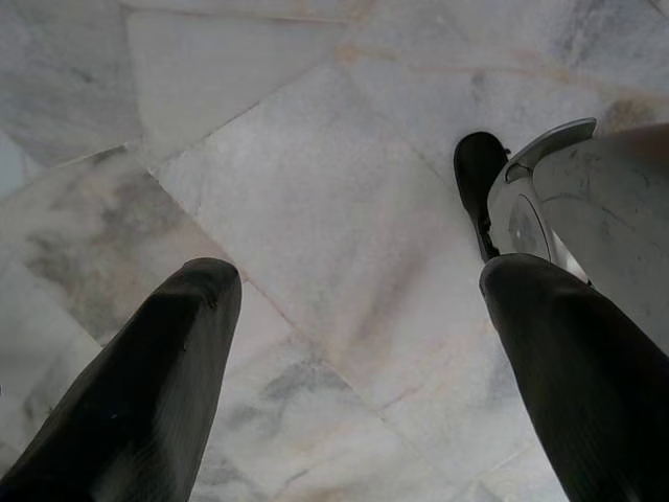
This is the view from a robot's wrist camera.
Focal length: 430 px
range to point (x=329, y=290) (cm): 64.0
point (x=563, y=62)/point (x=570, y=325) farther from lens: point (x=563, y=62)
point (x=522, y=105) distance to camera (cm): 55.1
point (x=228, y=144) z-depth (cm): 61.1
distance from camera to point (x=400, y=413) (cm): 66.8
